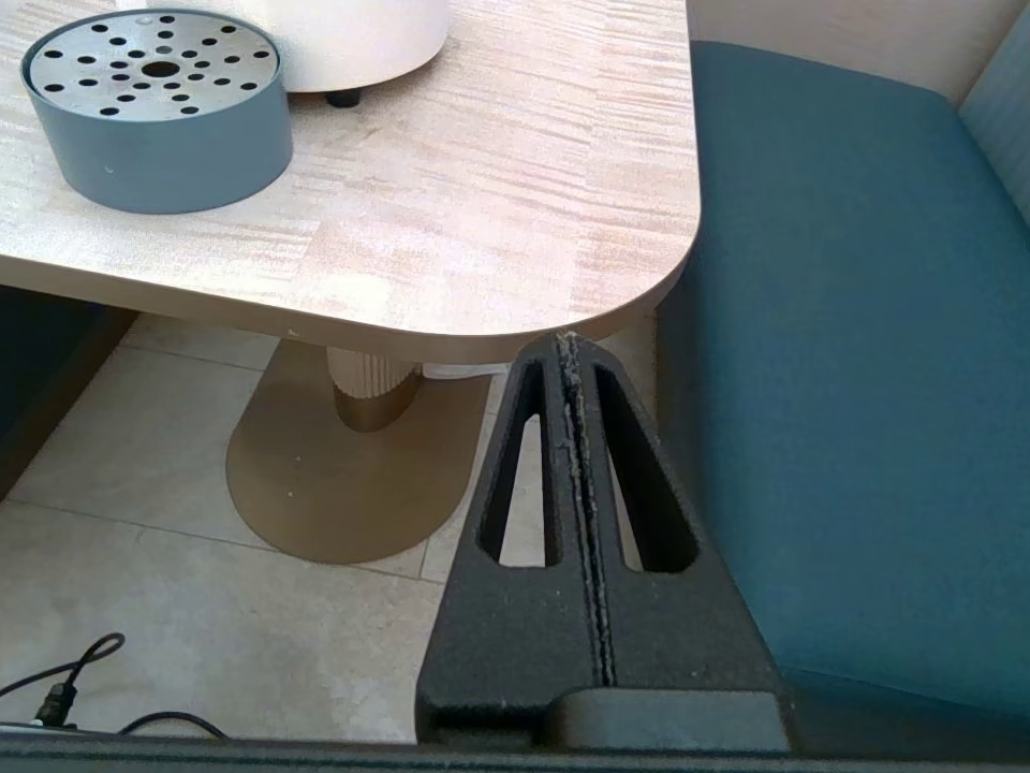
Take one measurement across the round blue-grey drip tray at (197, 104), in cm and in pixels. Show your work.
Real size ≈ 11.0 cm
Edge pixels: (44, 128), (283, 92)
Size in pixels = √((283 - 44)² + (128 - 92)²) = 242 px
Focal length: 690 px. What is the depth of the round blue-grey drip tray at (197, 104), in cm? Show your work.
Distance = focal length × real size / size in pixels = 690 × 11.0 / 242 = 31.4 cm
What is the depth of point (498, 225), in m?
0.360
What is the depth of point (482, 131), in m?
0.422
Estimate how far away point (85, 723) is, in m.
0.845
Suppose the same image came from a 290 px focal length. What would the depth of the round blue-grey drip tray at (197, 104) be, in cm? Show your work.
Distance = focal length × real size / size in pixels = 290 × 11.0 / 242 = 13.2 cm
